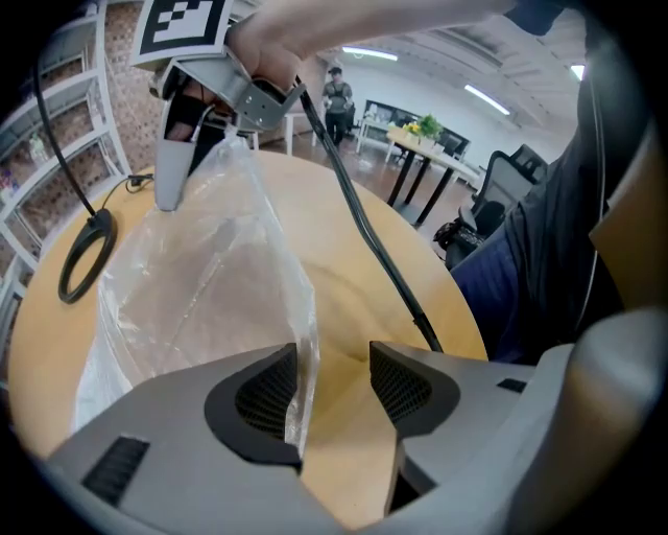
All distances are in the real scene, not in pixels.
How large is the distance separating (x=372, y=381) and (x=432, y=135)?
4.998 feet

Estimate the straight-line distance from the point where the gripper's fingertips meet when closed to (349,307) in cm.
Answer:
2.9

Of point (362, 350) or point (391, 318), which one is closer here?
point (362, 350)

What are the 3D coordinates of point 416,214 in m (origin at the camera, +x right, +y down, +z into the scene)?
(1.034, -0.604, 1.741)

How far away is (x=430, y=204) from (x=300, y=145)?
2.829m

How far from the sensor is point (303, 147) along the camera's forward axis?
2.716 metres

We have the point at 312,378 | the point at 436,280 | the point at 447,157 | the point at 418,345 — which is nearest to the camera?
the point at 312,378

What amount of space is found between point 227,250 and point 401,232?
8.32 inches

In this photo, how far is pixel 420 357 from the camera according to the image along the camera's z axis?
0.208 feet

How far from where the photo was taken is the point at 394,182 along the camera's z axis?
7.513ft

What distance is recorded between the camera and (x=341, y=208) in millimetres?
222

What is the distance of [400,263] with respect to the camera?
6.87 inches

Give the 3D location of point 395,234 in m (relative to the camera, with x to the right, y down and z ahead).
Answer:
(0.086, -0.041, 0.205)

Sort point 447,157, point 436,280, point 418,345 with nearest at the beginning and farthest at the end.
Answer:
1. point 418,345
2. point 436,280
3. point 447,157

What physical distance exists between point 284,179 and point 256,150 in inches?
8.33

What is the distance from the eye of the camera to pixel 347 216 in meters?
0.211

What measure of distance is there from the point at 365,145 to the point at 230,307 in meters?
4.502

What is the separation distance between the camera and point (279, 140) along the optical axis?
2.798 m

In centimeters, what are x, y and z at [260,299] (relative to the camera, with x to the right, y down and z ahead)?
(-5.8, 2.9, 12.0)

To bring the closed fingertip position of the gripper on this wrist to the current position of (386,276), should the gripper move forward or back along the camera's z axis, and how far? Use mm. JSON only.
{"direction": "forward", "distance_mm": 51}

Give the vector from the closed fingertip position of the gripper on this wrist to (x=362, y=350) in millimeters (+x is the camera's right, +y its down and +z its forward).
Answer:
(16, 14, 3)

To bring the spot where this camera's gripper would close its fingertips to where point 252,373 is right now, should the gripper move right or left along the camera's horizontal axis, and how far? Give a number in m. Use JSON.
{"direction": "left", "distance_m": 0.041}

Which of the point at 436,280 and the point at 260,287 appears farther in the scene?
the point at 436,280

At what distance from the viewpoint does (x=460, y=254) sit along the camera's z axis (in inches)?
27.81

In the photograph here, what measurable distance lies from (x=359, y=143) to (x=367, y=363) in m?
4.168

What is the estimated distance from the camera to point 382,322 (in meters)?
0.130
